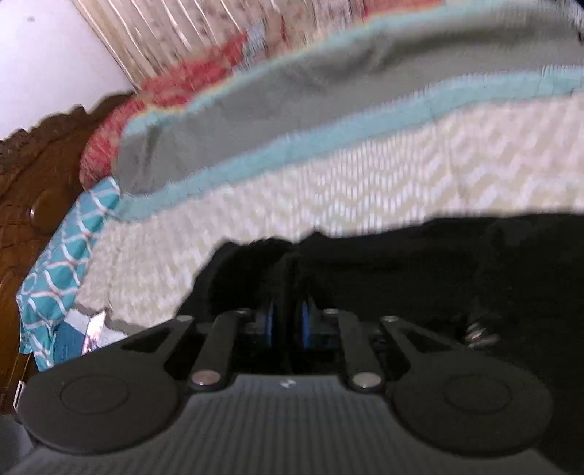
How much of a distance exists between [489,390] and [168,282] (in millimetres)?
395

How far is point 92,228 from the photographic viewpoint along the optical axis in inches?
26.54

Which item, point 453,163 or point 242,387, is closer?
point 242,387

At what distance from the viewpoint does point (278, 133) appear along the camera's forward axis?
52.1cm

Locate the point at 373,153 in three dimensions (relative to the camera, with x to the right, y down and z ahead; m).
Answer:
(0.115, -0.110, 0.339)

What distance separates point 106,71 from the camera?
43.68 inches

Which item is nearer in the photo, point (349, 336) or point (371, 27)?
point (349, 336)

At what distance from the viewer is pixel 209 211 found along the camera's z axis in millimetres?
453

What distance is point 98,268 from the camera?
0.60 meters

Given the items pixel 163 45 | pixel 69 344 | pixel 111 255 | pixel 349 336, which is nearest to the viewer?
pixel 349 336

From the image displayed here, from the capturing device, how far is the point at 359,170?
1.085 feet

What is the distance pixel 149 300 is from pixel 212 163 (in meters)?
0.35

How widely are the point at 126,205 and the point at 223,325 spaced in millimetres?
812

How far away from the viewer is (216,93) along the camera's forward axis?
686 mm

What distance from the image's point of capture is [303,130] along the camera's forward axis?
0.48 meters

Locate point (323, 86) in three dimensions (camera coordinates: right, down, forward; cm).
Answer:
(7.8, -32.2, 52.0)

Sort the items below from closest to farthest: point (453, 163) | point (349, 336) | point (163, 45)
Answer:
point (349, 336) → point (453, 163) → point (163, 45)

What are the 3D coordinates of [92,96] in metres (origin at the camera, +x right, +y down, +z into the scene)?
(-1.061, -0.760, 1.058)

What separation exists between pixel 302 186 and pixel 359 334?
0.31m

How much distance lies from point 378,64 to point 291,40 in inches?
18.78

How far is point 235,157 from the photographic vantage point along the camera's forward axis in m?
0.55

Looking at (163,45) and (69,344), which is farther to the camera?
(163,45)

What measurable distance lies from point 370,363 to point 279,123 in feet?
1.82
